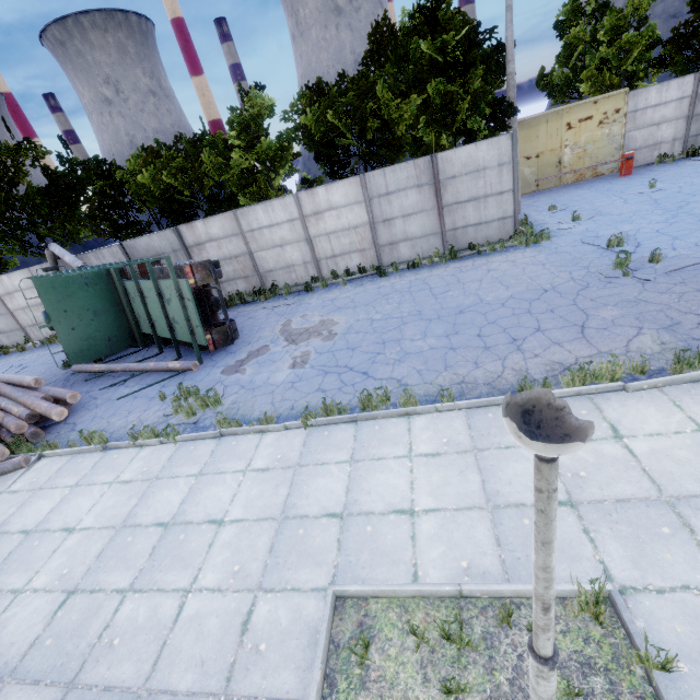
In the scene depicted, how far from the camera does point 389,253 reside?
1489 cm

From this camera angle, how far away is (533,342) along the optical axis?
7.57 meters

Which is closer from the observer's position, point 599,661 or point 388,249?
point 599,661

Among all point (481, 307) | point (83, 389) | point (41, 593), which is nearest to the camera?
point (41, 593)

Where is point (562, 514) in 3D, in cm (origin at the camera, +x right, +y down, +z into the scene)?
(261, 202, 430)

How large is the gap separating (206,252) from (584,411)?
608 inches

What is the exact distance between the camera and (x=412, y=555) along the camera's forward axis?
4.33 metres

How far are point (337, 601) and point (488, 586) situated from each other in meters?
1.71

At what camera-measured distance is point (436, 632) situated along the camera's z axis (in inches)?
142

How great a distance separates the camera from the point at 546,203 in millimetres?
17547

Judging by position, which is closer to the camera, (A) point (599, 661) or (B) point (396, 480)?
(A) point (599, 661)

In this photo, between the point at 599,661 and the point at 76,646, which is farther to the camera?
the point at 76,646

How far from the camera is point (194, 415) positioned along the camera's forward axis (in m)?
8.42

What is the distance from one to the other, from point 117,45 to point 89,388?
4067 inches

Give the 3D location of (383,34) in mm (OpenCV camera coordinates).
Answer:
(1528, -14453, 16031)

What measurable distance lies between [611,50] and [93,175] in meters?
34.4

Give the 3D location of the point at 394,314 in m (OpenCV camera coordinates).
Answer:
(1.35, -1.08, 10.67)

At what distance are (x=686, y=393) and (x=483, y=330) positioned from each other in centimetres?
383

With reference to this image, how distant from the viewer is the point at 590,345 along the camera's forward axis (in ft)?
23.0

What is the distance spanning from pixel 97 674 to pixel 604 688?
5282 millimetres

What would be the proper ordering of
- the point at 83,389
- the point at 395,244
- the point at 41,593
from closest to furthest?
the point at 41,593 → the point at 83,389 → the point at 395,244

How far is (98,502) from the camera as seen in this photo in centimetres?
665

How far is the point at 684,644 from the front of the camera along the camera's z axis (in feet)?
10.1
